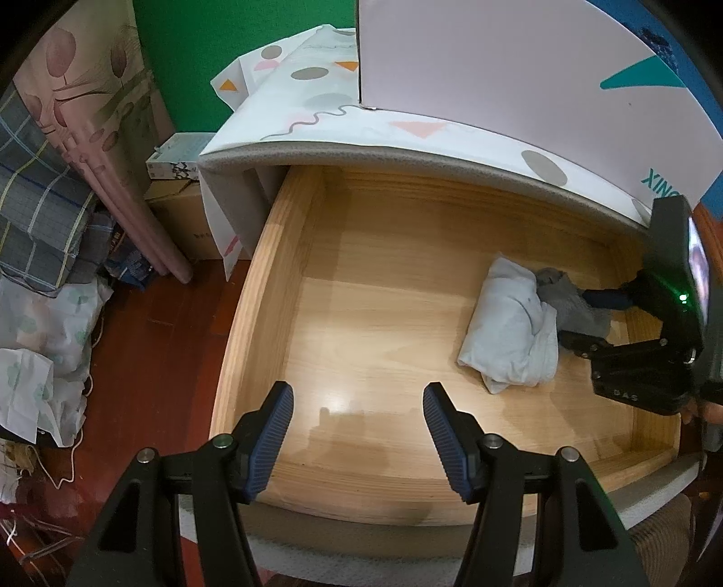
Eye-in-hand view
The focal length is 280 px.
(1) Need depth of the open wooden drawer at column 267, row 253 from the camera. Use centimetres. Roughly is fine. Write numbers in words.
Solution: Eighteen centimetres.
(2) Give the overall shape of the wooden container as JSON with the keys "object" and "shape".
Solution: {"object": "wooden container", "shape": "rectangular"}
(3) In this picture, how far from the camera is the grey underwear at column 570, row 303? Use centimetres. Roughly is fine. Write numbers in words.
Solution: Twenty centimetres.
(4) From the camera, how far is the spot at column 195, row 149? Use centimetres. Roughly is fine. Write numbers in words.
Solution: Forty-three centimetres.
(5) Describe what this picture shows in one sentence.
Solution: A shallow, open wooden container holds a white bundle of cloth and a grey one, with black gripper parts reaching in from the right and two more gripper fingers at the bottom of the view.
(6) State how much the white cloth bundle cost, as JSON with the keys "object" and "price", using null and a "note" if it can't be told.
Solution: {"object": "white cloth bundle", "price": null, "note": "The price can't be told from the photo."}
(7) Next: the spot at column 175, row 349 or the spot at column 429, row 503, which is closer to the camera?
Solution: The spot at column 429, row 503.
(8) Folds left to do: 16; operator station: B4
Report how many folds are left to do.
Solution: 16 folds left
